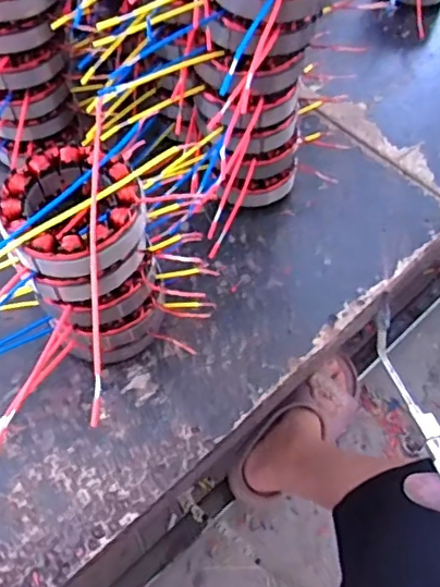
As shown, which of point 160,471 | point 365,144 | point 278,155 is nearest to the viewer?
point 160,471

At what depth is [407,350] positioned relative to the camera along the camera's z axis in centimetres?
110.5

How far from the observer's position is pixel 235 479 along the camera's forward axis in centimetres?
80.1

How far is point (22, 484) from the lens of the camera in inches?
16.81

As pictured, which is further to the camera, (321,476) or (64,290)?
(321,476)

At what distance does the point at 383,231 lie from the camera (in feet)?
1.86

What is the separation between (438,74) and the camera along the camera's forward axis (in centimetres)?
69.6

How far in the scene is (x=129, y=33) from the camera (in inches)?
17.66

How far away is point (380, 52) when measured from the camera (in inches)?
29.54

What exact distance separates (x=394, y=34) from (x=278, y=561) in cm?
74.8

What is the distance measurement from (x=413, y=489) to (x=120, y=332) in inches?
8.57

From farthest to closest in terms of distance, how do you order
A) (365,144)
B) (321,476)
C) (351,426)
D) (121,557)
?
(351,426), (121,557), (321,476), (365,144)

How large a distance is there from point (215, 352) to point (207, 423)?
60 millimetres

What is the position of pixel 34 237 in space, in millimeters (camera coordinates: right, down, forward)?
(-107, -32, 350)

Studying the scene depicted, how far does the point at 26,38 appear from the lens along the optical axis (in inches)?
18.95

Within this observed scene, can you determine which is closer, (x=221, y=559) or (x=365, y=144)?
(x=365, y=144)

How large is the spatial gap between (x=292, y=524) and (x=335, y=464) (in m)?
0.26

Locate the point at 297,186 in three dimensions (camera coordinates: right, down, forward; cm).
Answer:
(7.6, -10.4, 59.2)

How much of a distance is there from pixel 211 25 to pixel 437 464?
1.065 feet

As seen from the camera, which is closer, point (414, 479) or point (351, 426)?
point (414, 479)

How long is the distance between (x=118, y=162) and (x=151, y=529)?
2.268 feet

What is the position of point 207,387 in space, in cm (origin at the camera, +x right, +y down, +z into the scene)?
(-1.0, 7.3, 47.3)

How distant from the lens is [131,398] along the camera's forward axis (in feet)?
1.53
